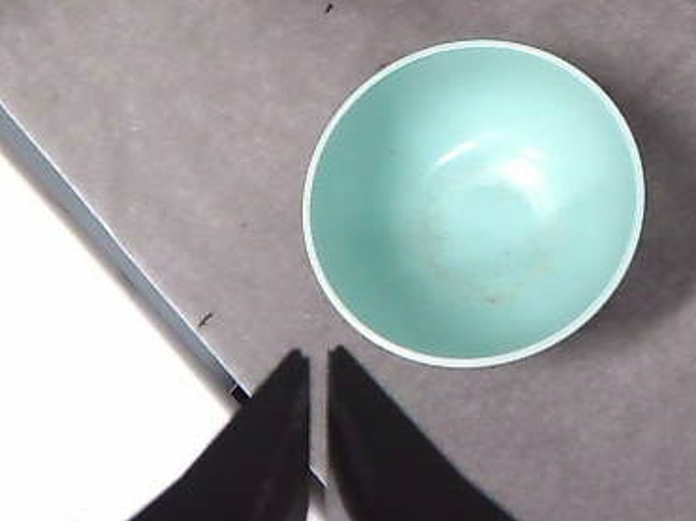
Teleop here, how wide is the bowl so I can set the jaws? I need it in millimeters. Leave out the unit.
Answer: 117
